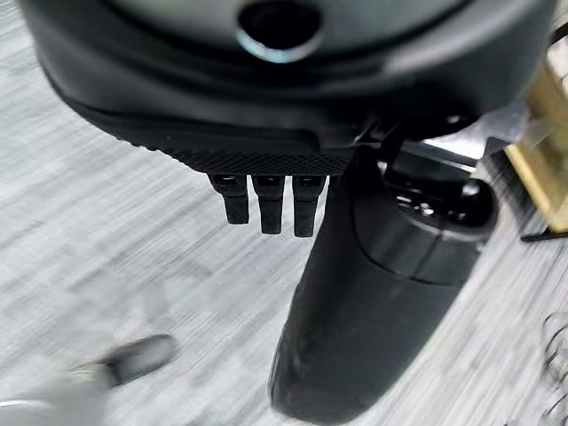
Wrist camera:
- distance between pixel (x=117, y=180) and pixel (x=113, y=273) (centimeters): 19.2
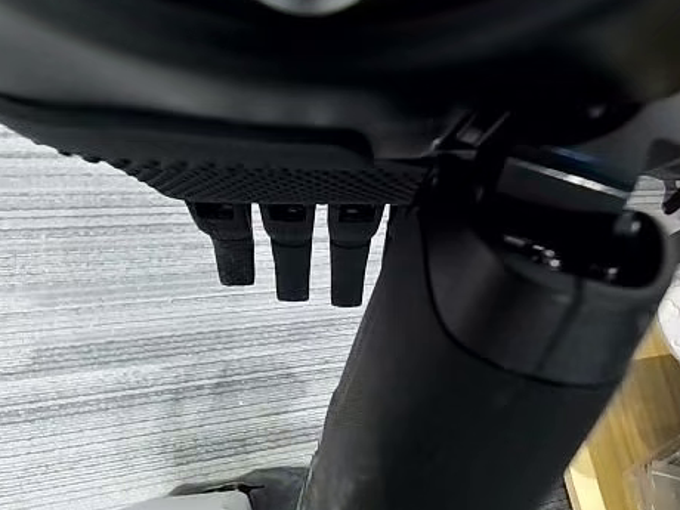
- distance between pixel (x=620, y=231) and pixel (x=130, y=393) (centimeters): 54.9
